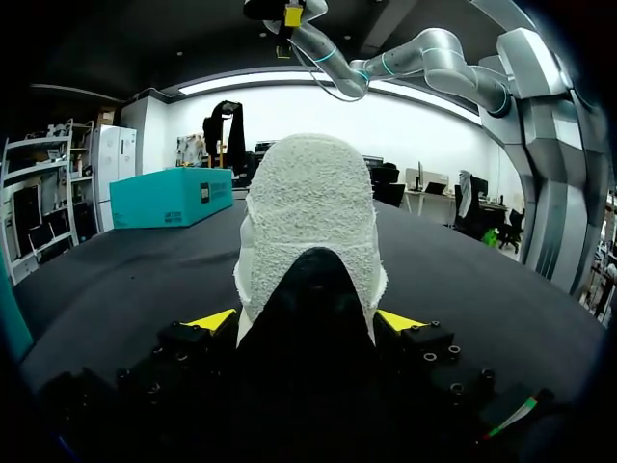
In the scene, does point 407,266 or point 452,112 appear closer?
point 407,266

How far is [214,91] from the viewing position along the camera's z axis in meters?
2.616

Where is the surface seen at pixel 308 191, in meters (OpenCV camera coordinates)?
(0.001, -0.021, 0.092)

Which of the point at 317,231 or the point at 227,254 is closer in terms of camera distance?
the point at 317,231

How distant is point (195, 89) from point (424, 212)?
4533 millimetres

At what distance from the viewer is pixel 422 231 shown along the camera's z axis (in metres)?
0.416

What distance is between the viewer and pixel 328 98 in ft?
9.021

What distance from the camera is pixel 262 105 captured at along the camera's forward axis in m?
2.755

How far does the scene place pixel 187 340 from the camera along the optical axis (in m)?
0.060

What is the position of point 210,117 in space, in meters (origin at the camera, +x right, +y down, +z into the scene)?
(-1.192, -1.476, 2.003)

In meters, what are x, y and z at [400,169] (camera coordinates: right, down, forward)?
(1.600, -1.149, 3.094)

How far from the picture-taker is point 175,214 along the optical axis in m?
0.402

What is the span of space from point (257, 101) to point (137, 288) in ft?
11.401

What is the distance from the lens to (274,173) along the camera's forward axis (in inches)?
3.68

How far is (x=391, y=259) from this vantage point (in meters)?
0.259

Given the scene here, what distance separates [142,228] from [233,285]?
417mm

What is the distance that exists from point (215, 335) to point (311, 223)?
0.217 ft

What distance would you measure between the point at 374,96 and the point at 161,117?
383.3 cm

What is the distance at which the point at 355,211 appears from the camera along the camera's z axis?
93 mm

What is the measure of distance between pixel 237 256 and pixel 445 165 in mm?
4155

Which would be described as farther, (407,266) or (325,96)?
(325,96)

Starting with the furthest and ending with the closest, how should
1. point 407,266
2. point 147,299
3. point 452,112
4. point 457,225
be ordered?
point 452,112, point 457,225, point 407,266, point 147,299

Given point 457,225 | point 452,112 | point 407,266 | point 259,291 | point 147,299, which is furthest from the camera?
point 452,112
